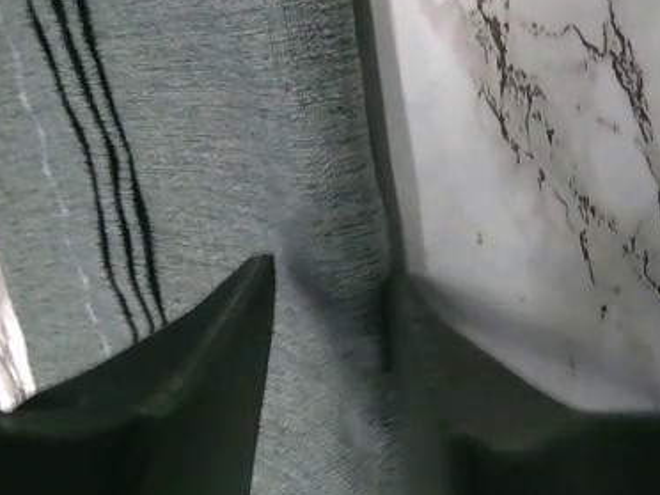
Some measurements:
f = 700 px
- pixel column 295, row 48 depth estimate: 132 millimetres
- line length pixel column 295, row 48 to pixel column 524, row 236: 57 millimetres
- proximity winner pixel column 192, row 272 vs pixel column 263, row 128: Pixel column 263, row 128
